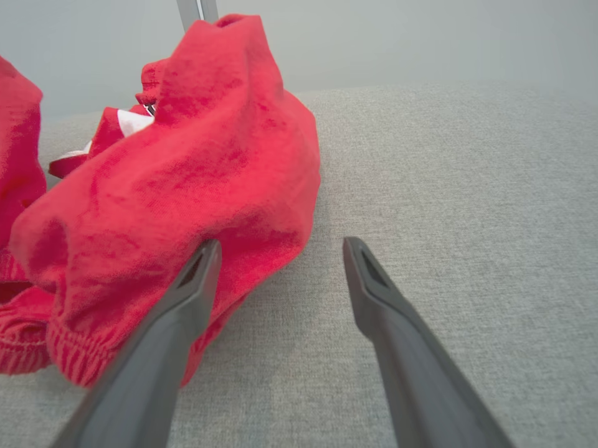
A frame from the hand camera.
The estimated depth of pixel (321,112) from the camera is 32.2 centimeters.
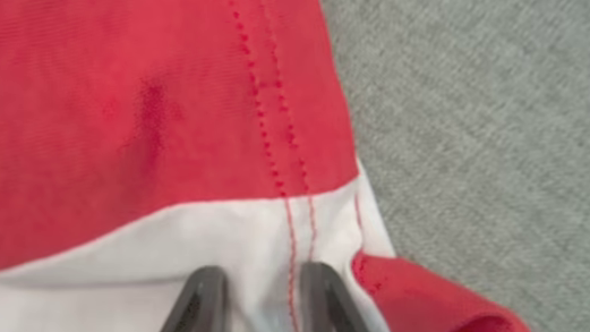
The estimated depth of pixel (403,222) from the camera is 10.5 centimeters.
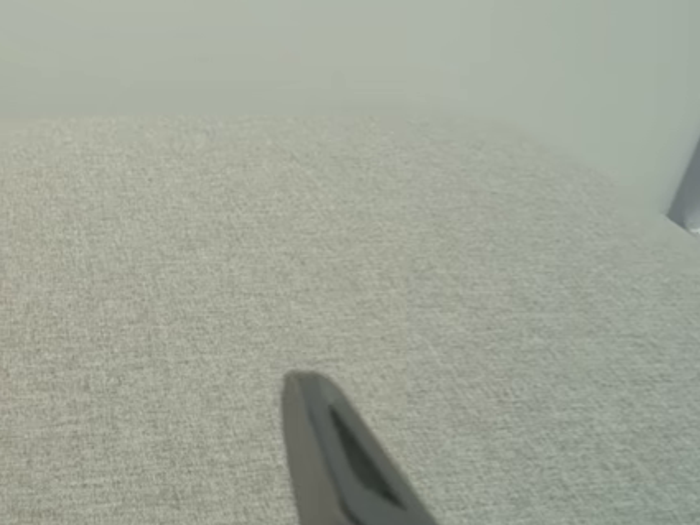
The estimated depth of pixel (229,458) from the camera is 23.7 centimeters.
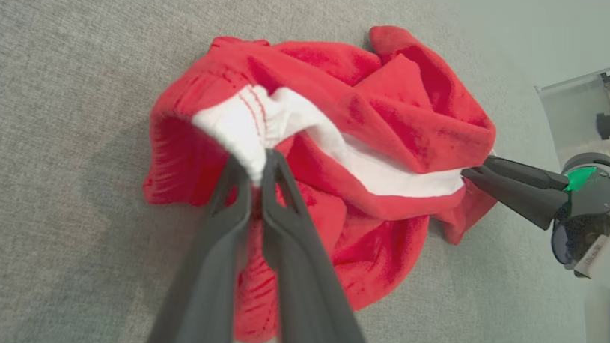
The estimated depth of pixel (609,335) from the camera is 220.4 centimeters.
